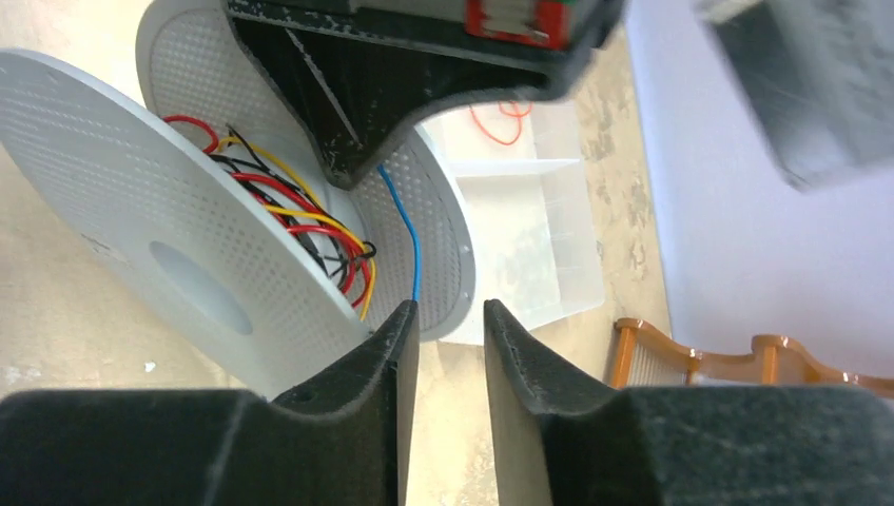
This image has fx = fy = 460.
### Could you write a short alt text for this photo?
Dark gripper jaws near a blue wire beside a pale grey spool holding colourful wires.

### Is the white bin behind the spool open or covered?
Open at the top

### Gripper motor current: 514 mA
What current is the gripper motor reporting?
514 mA

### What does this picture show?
A wrist-level view shows black gripper fingers near a grey spool with red, yellow and black wires, a blue wire hanging beside it, and a white bin and some wooden furniture in the background.

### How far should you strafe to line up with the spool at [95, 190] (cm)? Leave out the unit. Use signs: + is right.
-12.6

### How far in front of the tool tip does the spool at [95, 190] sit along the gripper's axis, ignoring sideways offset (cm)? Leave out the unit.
3.8

